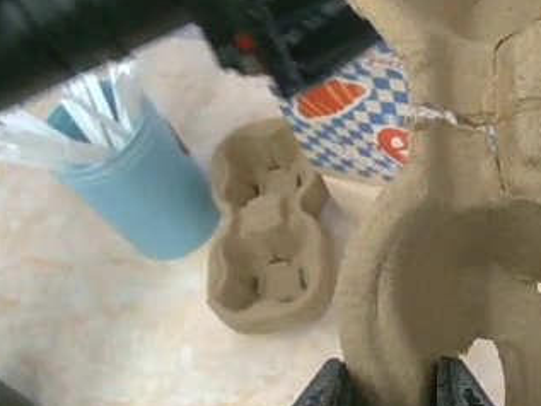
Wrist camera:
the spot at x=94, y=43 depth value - 32.2 centimetres
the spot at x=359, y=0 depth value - 13.9 centimetres
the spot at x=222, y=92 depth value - 89.5 centimetres
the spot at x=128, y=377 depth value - 73.1 centimetres
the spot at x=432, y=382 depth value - 12.9 centimetres
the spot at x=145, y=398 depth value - 71.1 centimetres
